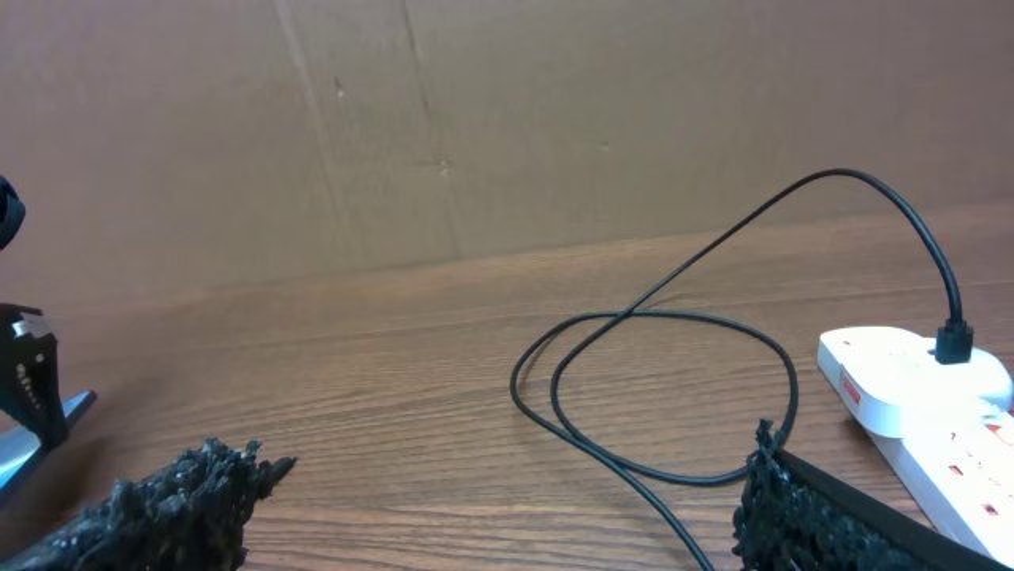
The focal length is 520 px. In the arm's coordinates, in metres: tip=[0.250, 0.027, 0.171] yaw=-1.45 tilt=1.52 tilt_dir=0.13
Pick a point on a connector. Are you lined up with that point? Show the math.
Connector: at (953, 351)
Going straight down, the gripper lands: below the picture
Gap right in the picture: about 0.214 m
Gap up in the picture: about 0.150 m
Picture right, in the arm's axes = (cos(yaw), sin(yaw)) = (cos(-1.45), sin(-1.45)) = (0.121, -0.993)
Picture up, in the arm's axes = (-sin(yaw), cos(yaw)) = (0.993, 0.121)
Move = gap right * picture right + gap up * picture up = 0.214 * (0.121, -0.993) + 0.150 * (0.993, 0.121) = (0.175, -0.194) m
New position = tip + move = (0.250, 0.027) + (0.175, -0.194) = (0.425, -0.167) m
Length of the move = sqrt(0.175^2 + (-0.194)^2) = 0.261 m
Lined up (within 0.02 m)? 0.261 >= 0.02, so no
